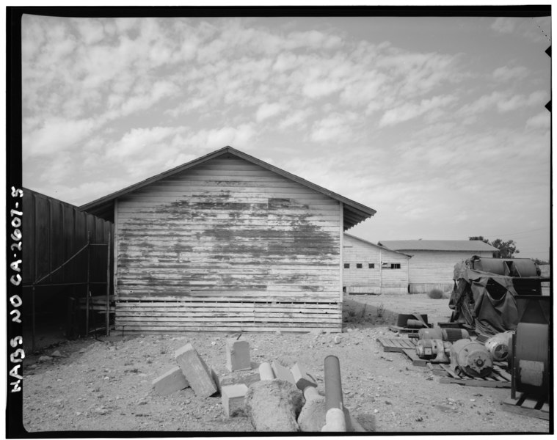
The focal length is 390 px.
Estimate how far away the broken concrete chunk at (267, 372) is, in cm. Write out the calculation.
Edge pixels: (266, 362), (266, 380)
Actual span ~ 27.3 cm
Span in pixels = 380 - 362 = 18 px
Depth = focal length * actual span / span in pixels = 390 * 27.3 / 18 = 591.5 cm
